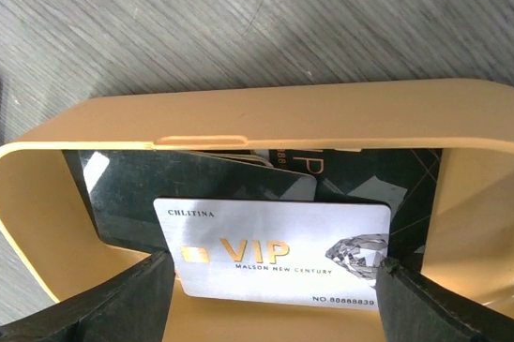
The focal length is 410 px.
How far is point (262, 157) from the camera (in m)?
0.125
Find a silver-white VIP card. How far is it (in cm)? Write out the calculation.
Location: (262, 251)
Edges: (170, 250), (385, 257)
Apparent span = √((385 - 170)² + (257 - 250)²) = 215 px
Real span ≈ 8.3 cm
Distance from the camera = focal length × real span / apparent span = 410 × 8.3 / 215 = 15.8 cm
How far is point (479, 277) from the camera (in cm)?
14.2
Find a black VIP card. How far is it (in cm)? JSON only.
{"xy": [121, 177], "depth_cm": 14.6}
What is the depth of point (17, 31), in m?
0.145
